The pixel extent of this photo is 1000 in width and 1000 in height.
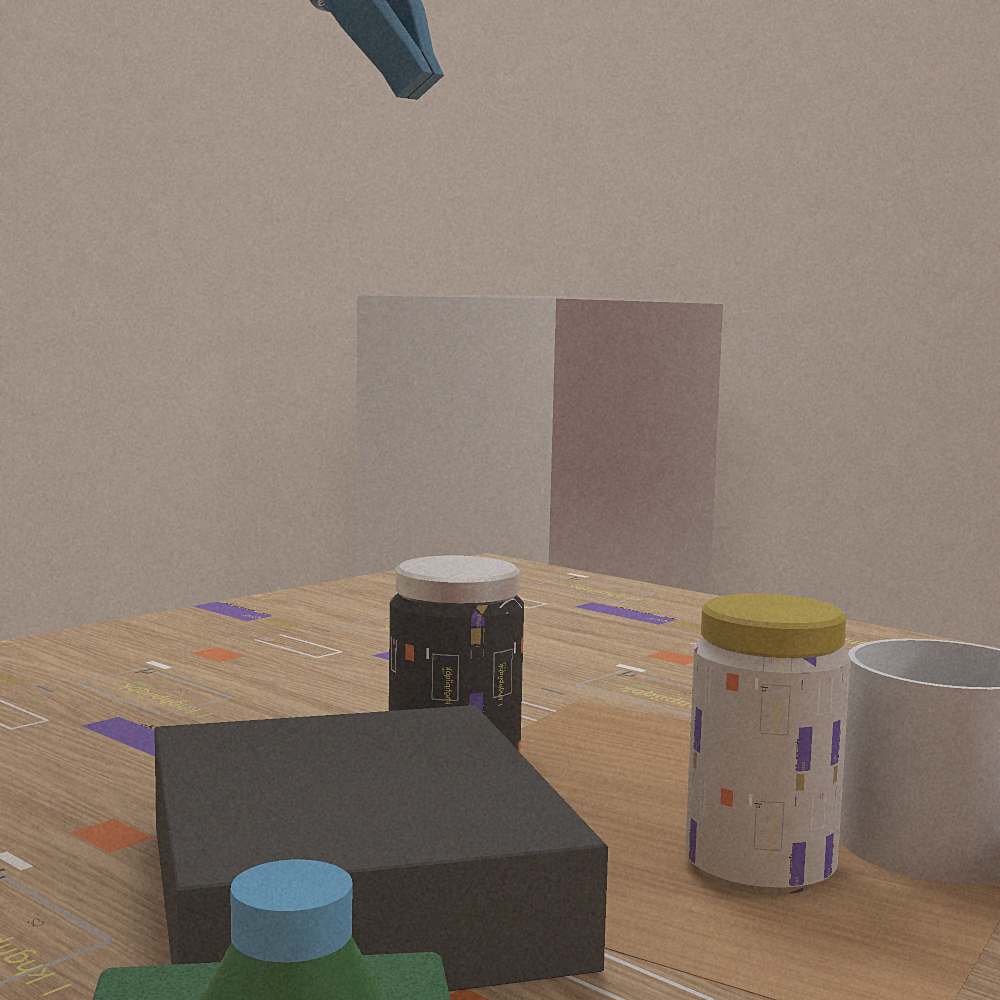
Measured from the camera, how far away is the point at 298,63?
293.8 cm

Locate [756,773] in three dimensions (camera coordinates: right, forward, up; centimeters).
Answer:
(10.8, 55.8, -11.5)

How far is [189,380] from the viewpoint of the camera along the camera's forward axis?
302.0 cm

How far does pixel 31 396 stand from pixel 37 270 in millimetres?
282

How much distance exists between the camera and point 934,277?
122.23 inches

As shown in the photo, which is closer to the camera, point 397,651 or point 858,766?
point 858,766

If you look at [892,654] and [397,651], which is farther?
[397,651]

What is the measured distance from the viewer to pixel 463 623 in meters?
0.691

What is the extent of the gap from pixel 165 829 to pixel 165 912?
0.139 ft

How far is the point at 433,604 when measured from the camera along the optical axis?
69.6 centimetres

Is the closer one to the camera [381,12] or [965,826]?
[965,826]

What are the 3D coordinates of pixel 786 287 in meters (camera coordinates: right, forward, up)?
(0.665, 3.084, 0.493)

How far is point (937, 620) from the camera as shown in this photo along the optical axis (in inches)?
126.99

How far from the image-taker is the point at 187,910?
45.0cm

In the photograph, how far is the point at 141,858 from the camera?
59.4 cm

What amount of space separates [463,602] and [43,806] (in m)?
0.231

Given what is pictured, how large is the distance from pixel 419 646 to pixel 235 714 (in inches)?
6.64
